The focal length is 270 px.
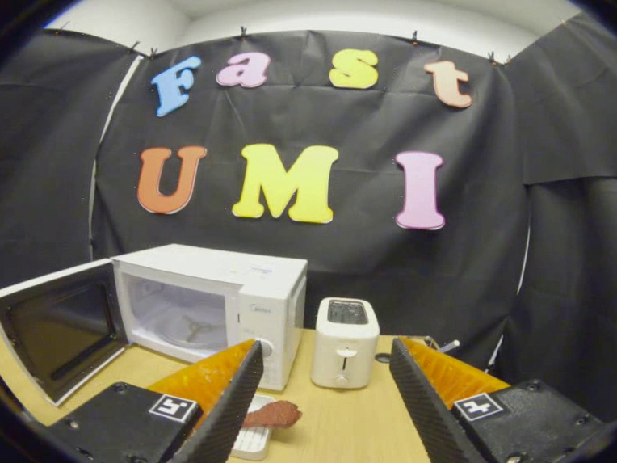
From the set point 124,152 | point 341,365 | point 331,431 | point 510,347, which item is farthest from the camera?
point 124,152

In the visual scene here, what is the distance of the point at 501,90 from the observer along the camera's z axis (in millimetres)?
769

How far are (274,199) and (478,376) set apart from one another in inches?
34.49

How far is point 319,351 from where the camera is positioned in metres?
0.46

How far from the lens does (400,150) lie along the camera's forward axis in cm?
85.7

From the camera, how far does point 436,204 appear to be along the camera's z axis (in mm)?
831

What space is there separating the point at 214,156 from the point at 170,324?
2.275 feet

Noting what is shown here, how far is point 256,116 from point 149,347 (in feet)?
3.09

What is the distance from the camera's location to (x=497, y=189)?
30.88 inches

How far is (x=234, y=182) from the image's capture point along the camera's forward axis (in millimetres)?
920

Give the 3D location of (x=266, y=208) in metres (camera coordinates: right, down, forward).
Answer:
(-0.149, -0.095, 0.915)

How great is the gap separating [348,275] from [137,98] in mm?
1321

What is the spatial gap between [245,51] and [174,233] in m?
0.97

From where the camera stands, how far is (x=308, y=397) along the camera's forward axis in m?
0.42

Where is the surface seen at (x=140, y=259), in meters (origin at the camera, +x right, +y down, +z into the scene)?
(-0.394, 0.071, 0.514)

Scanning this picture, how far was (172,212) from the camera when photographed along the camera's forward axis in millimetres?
920

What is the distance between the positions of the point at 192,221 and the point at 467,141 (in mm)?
1109

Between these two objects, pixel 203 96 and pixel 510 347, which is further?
pixel 203 96

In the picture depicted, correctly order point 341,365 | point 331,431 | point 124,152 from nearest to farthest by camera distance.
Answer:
point 331,431
point 341,365
point 124,152

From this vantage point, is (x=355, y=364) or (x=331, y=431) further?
(x=355, y=364)

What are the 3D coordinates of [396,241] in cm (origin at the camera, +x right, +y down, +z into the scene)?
(30.5, 3.7, 85.6)

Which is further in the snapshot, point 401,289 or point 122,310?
point 401,289

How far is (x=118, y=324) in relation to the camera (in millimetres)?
441
